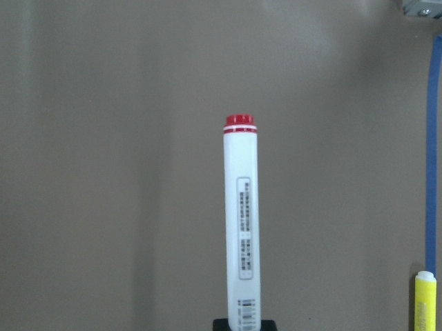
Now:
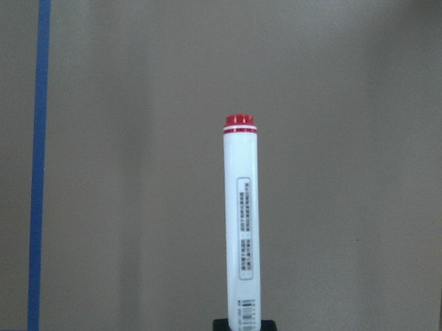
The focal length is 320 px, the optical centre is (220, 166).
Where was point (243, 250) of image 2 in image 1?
moved
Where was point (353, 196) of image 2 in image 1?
[302, 270]
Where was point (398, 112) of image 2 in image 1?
[347, 179]
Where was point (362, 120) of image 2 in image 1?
[308, 188]
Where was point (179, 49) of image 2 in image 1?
[111, 120]
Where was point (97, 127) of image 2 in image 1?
[25, 202]
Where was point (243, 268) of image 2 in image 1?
moved
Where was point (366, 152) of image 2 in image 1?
[314, 222]
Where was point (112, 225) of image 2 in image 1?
[39, 307]
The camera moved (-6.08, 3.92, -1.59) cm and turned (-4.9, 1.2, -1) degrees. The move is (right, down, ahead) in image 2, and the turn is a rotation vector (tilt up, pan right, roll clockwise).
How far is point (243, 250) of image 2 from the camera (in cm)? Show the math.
Match in image 1: it moved, so can't triangulate
Estimated depth ≈ 12.7 cm
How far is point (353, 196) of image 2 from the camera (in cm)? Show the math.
Match in image 1: (302, 270)
Lens distortion: small
Without the rotation = (302, 270) rotated by (4.9, -1.2, 1) degrees = (292, 241)
Parallax in x = 292 - 353 = -61 px
Pixels from centre = 292 - 220 = 72 px
Depth = (focal length · move right - pixels from centre · move ahead) / parallax = (320 · (-6.08) - 72 · (-1.59)) / (-61) = (-1945.6 - (-114.48)) / (-61) = -1831.12 / (-61) = 30.0 cm
